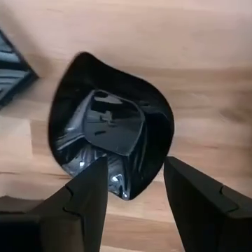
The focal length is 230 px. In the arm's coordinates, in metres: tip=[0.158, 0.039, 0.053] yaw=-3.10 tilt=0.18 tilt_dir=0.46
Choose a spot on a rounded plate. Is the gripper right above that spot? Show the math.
Rounded plate: pixel (110, 130)
Spot straight below the gripper: (147, 112)
Offset right in the image ≈ -0.024 m
Offset up in the image ≈ -0.005 m
Image right, in the arm's axes = (cos(yaw), sin(yaw)) = (cos(-3.10), sin(-3.10)) = (-0.999, -0.042)
Image up, in the arm's axes = (-sin(yaw), cos(yaw)) = (0.042, -0.999)
Move = offset right × image right + offset up × image up = -0.024 × (-0.999, -0.042) + (-0.005) × (0.042, -0.999) = (0.024, 0.006) m
Target = tip + move = (0.158, 0.039) + (0.024, 0.006) = (0.182, 0.045) m
Distance to move = √(0.024² + 0.006²) = 0.025 m
Lined up (within 0.02 m)? 0.025 ≥ 0.02, so no
